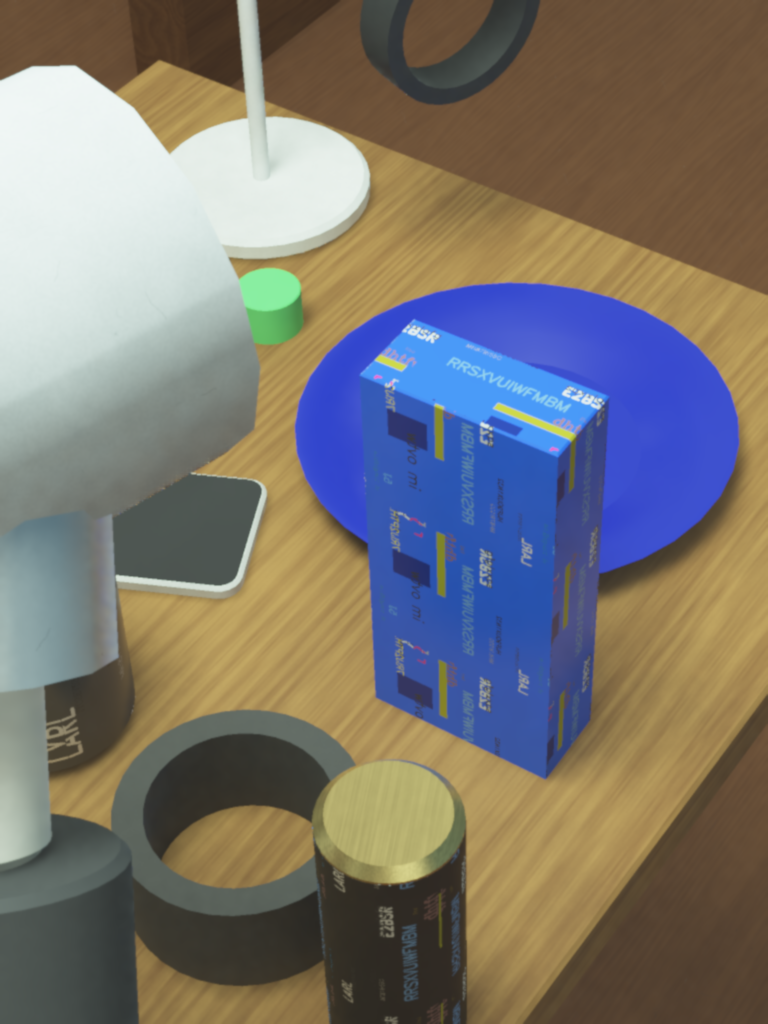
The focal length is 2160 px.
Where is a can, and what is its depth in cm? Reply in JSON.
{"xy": [392, 895], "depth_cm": 72.7}
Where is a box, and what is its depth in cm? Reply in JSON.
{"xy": [483, 542], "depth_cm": 83.7}
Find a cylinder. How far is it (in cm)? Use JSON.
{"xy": [272, 305], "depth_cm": 110.7}
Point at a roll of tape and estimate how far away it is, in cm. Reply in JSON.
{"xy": [203, 787], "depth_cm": 89.3}
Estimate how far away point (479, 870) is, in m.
0.883
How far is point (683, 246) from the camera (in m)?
2.583
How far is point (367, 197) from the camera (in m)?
1.200
